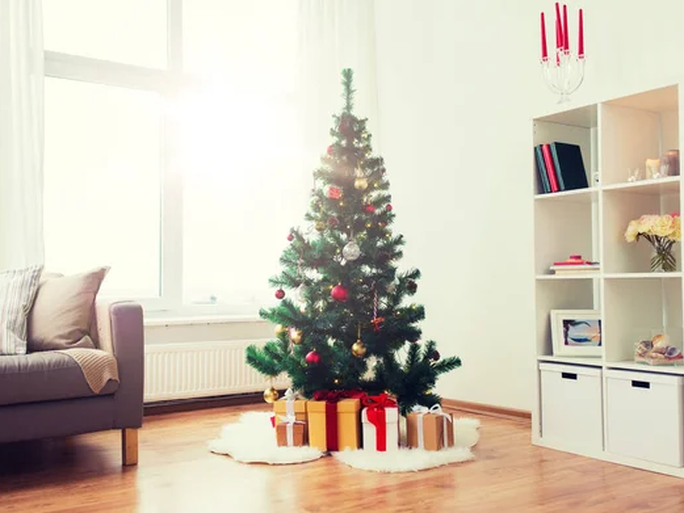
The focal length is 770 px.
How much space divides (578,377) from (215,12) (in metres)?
3.16

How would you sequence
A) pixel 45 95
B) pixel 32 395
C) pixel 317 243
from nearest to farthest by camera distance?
pixel 32 395 < pixel 317 243 < pixel 45 95

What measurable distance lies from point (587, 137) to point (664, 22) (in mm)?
595

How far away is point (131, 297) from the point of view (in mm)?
4446

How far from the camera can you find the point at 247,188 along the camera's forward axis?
489 centimetres

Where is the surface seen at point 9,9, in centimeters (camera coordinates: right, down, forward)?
(-165, -122, 384)

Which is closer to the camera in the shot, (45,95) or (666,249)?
(666,249)

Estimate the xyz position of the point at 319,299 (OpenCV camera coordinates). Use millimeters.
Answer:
(-99, 192, 3414)

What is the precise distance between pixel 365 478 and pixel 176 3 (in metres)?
3.16

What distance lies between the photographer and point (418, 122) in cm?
465

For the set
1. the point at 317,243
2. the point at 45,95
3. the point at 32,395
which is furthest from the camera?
the point at 45,95

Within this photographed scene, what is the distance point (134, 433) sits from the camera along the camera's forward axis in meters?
3.02

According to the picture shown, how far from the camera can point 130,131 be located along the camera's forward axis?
4.52m

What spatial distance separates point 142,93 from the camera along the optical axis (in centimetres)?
457

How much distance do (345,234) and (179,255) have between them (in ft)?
4.97

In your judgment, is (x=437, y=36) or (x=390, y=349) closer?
(x=390, y=349)

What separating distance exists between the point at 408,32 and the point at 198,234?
1.80 metres

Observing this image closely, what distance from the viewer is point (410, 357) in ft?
11.3

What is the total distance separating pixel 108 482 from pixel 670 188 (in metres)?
2.43

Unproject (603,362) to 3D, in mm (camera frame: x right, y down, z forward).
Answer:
(1042, 424, 3054)

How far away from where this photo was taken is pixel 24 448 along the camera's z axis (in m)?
3.41

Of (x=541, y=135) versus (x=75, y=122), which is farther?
(x=75, y=122)

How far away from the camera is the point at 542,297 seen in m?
3.39
